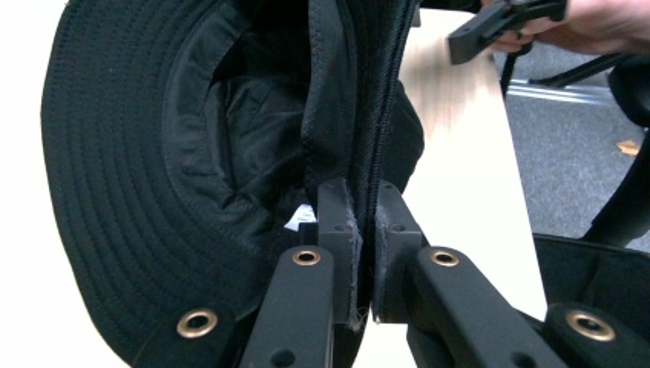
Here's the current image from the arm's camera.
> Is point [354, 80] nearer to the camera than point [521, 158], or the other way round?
point [354, 80]
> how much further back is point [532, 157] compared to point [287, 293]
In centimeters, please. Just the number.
108.2
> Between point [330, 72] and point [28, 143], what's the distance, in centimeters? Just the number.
28.3
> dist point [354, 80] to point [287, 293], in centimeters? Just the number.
9.0
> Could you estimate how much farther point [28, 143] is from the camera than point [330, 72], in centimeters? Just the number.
14.2
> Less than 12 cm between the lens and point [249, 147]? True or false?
false
